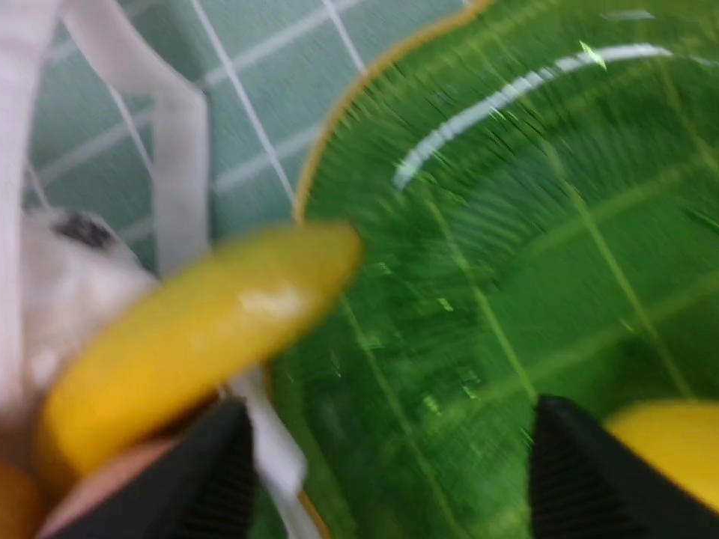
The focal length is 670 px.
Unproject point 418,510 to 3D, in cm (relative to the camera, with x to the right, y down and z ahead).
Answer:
(2.1, 8.7, 24.3)

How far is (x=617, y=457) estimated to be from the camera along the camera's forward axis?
91 millimetres

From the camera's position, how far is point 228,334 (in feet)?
0.585

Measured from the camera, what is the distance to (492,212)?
251 mm

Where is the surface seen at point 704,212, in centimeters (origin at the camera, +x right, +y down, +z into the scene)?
(12.3, -2.0, 23.9)

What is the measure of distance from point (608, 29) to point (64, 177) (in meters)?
0.218

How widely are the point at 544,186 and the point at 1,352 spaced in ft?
0.617

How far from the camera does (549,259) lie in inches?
9.70

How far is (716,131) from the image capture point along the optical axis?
0.788ft

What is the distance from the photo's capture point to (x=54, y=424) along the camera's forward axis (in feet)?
0.670

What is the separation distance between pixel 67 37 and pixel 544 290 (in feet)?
0.719

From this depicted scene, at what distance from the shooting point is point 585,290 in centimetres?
24.3

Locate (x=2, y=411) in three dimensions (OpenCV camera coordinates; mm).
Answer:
(-109, 43, 210)

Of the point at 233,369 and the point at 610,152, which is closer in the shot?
the point at 233,369

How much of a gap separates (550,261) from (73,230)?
0.550ft

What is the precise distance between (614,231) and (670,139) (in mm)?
39

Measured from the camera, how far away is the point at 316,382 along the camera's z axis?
24.9 cm

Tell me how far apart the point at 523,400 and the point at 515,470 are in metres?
0.025

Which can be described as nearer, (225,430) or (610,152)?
(225,430)

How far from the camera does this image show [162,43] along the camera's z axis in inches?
11.10

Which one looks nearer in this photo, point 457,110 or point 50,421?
point 50,421

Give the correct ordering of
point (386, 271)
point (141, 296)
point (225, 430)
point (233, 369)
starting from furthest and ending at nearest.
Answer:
point (386, 271) → point (141, 296) → point (233, 369) → point (225, 430)

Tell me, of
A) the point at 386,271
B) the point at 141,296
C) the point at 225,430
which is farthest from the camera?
the point at 386,271
